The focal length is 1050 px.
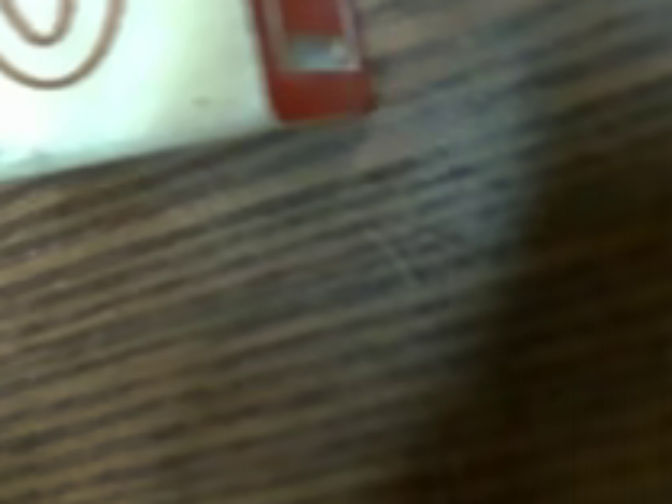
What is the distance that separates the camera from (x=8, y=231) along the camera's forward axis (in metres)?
0.111

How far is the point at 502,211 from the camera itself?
3.85 inches

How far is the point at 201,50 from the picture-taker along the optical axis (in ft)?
0.231

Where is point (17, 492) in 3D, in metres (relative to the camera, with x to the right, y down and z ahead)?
(-0.036, 0.027, 0.117)

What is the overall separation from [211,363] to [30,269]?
0.022 metres

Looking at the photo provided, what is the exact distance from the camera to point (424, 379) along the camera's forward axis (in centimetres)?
10.2

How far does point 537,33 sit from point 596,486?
0.043 meters

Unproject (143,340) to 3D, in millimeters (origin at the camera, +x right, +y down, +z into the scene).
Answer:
(-20, 9, 109)

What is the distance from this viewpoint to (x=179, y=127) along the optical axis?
72 mm

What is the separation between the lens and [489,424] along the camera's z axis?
0.102 metres

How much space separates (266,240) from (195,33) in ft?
0.119

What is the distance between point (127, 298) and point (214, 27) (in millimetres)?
46

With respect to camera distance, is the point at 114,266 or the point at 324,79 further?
the point at 114,266

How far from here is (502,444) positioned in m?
0.102

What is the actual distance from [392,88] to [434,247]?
0.015 metres

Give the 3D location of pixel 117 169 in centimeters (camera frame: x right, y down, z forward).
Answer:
(-2.2, -0.8, 10.7)

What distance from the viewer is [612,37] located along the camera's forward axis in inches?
3.66

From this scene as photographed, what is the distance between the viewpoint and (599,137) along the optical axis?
9.5 cm

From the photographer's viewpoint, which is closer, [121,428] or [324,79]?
[324,79]
